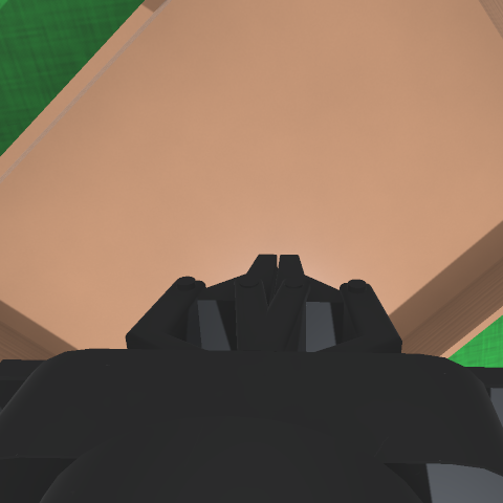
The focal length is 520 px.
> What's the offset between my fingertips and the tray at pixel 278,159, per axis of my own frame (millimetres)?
5 mm to the left, 17 mm up and 79 mm forward
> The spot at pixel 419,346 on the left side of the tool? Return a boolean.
false
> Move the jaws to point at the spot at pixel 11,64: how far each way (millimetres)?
99 mm to the left and 55 mm up
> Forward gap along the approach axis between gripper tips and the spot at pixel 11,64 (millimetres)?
64 mm
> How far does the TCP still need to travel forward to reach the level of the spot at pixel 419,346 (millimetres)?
79 mm
